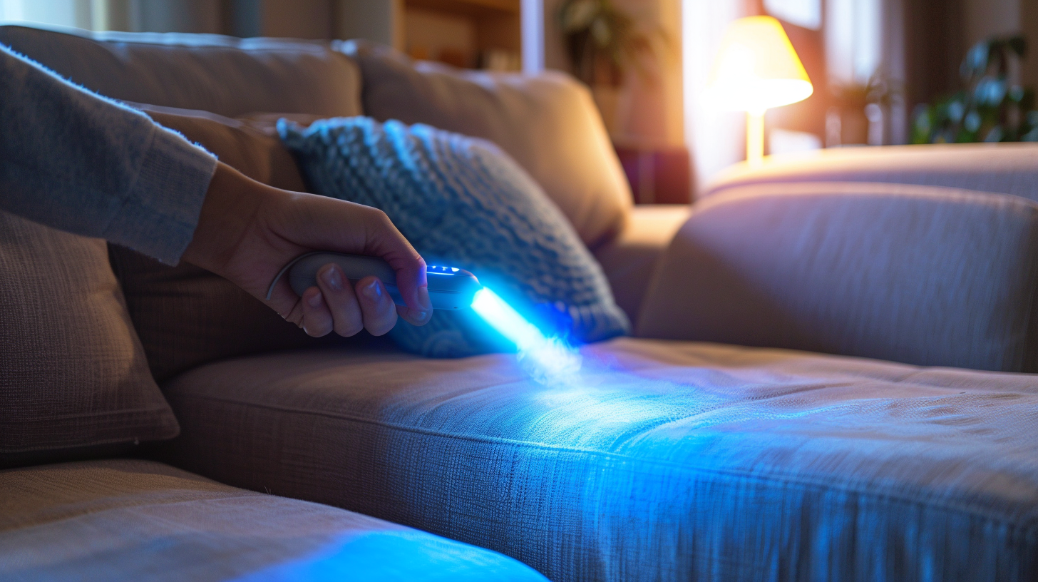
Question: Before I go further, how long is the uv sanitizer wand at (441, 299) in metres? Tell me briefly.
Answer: 0.26 m, roughly.

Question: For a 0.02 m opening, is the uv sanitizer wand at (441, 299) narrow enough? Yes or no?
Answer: No.

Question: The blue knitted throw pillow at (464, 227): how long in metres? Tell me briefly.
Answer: I'd say 0.46 m.

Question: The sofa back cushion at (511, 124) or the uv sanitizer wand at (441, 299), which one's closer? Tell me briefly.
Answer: The uv sanitizer wand is closer.

